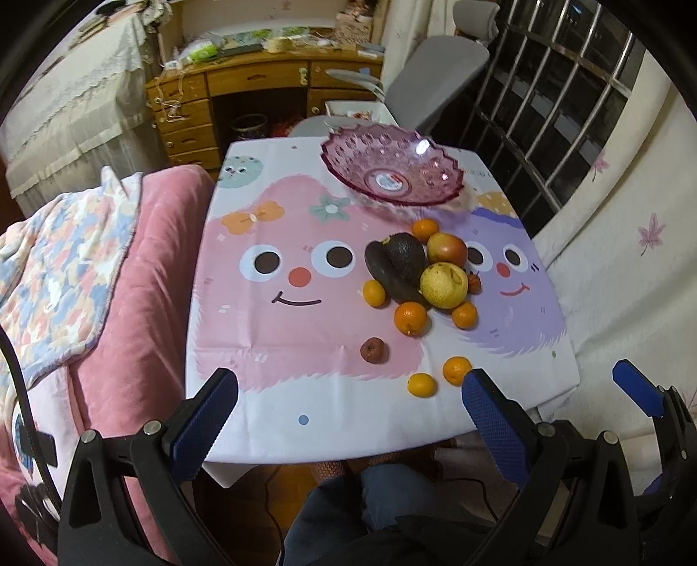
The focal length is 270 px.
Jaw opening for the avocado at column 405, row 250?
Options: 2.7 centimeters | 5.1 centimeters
5.1 centimeters
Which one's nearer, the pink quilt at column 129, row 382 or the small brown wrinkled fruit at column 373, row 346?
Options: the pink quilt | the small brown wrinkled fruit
the small brown wrinkled fruit
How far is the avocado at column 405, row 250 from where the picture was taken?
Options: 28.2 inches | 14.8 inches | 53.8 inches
14.8 inches
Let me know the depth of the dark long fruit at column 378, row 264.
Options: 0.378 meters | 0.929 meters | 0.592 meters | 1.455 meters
0.378 meters
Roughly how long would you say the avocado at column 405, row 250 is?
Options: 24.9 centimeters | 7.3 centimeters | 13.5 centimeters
7.3 centimeters
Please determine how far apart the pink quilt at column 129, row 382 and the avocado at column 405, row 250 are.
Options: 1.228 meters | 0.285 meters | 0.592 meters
0.592 meters
